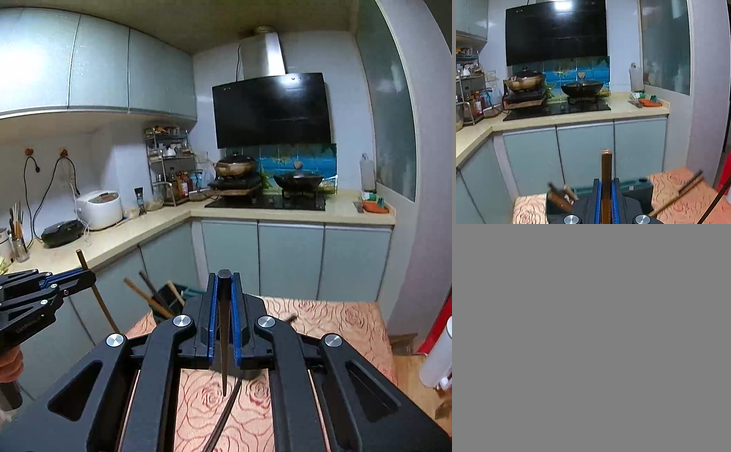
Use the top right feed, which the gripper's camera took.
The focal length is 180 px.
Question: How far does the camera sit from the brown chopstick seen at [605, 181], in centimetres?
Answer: I'd estimate 10.8 centimetres.

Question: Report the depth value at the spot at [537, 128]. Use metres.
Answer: 1.119 metres from the camera.

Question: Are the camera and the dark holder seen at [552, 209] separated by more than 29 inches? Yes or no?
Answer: no

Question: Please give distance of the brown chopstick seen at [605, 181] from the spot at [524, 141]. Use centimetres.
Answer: It's about 111.8 centimetres.

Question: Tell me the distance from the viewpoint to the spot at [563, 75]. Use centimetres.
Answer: Somewhere near 160.5 centimetres.

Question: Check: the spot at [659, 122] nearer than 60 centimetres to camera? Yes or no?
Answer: no

